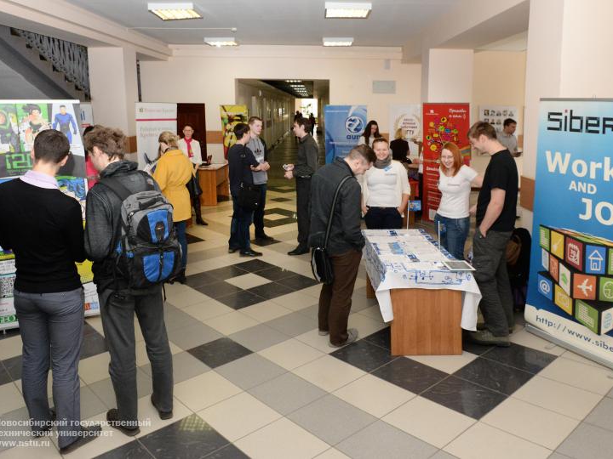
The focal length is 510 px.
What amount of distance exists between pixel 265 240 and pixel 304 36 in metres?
5.11

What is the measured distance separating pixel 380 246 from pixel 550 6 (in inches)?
101

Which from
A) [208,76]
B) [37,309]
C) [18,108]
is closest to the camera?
[37,309]

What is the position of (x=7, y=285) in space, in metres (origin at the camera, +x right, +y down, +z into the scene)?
(-2.51, 0.47, 4.32)

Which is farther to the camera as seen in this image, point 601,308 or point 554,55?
point 554,55

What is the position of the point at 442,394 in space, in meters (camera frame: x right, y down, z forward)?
(0.86, 1.05, 3.22)

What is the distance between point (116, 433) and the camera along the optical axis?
291 centimetres

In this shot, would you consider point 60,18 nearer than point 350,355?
No

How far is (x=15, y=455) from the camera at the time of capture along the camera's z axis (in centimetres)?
275

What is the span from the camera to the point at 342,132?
9720mm

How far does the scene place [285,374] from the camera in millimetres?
3531

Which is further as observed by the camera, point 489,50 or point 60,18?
point 489,50

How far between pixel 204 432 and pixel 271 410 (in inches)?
16.3

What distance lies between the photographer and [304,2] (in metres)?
7.04

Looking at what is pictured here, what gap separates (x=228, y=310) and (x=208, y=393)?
1.48 meters

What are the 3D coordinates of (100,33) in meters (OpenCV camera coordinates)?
(-3.44, -3.27, 8.54)

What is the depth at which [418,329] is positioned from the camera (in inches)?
147

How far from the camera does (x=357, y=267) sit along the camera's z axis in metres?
3.80

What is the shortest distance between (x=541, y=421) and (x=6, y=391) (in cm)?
337

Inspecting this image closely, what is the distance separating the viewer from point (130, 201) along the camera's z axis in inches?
102

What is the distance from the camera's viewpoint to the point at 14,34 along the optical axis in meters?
8.40

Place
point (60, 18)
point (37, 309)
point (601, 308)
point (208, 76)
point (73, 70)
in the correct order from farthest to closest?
point (208, 76) > point (73, 70) > point (60, 18) > point (601, 308) > point (37, 309)

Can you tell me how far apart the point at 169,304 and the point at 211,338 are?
3.16ft
